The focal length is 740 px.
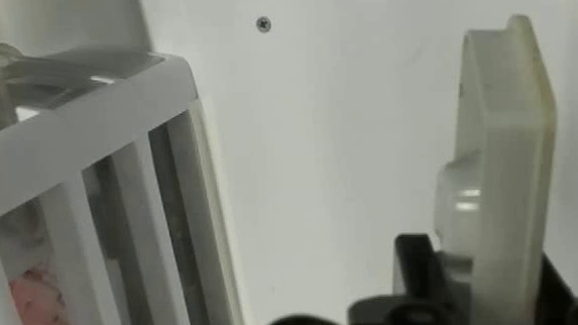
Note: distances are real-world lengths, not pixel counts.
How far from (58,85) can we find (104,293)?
0.09 metres

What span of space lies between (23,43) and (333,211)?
19.6 centimetres

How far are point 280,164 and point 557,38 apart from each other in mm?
153

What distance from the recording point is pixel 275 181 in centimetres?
40.4

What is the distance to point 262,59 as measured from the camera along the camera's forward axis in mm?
382

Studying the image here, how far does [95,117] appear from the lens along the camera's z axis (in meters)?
0.32

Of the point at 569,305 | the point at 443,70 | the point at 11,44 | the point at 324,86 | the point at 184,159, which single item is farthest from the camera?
the point at 11,44

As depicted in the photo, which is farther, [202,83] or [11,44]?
[11,44]

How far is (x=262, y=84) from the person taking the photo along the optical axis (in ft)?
1.27

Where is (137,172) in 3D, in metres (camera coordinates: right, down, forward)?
(-0.070, 0.005, 0.351)

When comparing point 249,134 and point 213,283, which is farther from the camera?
point 213,283

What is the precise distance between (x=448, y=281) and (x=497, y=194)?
0.072ft

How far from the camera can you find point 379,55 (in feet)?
1.19

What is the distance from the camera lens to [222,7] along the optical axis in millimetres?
381

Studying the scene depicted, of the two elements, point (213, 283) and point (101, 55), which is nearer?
point (101, 55)

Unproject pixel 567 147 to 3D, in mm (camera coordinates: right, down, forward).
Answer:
(132, -7, 345)

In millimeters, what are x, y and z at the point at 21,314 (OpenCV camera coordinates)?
(-105, 60, 295)

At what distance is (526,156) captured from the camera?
0.13 meters

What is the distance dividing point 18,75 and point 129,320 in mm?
128

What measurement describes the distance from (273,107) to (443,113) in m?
0.09

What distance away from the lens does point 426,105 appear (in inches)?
14.23

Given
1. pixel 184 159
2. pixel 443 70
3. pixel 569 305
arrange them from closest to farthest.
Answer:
pixel 569 305, pixel 443 70, pixel 184 159

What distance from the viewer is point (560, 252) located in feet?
1.19
